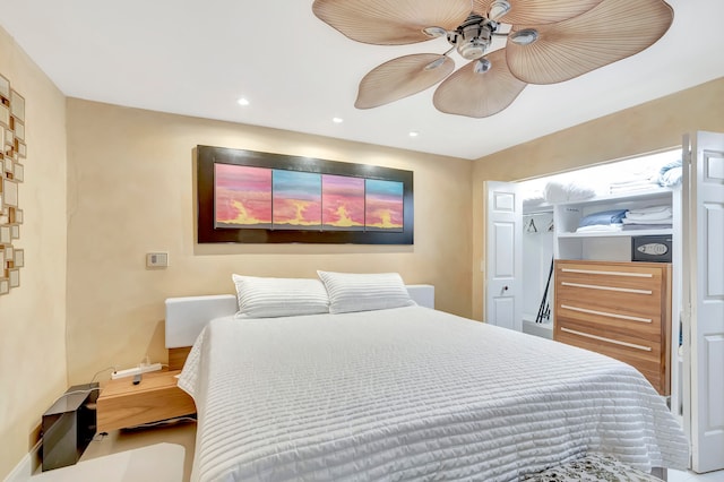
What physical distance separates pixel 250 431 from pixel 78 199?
7.65 feet

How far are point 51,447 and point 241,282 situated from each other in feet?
4.45

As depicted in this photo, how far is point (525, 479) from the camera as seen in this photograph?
1065mm

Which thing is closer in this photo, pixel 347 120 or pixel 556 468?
pixel 556 468

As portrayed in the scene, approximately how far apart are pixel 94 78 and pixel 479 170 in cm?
356

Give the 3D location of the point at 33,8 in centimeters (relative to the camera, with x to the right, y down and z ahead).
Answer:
(-145, -102, 146)

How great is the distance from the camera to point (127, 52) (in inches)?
70.7

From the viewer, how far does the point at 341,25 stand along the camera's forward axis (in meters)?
1.17

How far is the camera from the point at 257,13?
4.91ft

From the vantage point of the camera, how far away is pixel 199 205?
2645 millimetres

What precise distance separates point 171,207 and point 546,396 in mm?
2696

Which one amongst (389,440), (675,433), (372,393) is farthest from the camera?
(675,433)

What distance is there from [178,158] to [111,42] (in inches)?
39.5

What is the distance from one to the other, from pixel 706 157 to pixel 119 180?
148 inches

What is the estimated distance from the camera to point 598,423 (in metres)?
1.26

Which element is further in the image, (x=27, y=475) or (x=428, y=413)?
(x=27, y=475)

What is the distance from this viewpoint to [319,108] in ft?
8.24

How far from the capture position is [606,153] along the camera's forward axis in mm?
2615

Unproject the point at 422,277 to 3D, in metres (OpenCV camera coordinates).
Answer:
(0.66, 0.40, 3.61)

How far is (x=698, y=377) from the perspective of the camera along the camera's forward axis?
1821 mm

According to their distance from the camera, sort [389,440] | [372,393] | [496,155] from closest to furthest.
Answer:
1. [389,440]
2. [372,393]
3. [496,155]

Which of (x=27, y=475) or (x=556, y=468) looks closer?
(x=556, y=468)

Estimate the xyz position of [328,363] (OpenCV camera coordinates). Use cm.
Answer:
(-15, 54, 147)
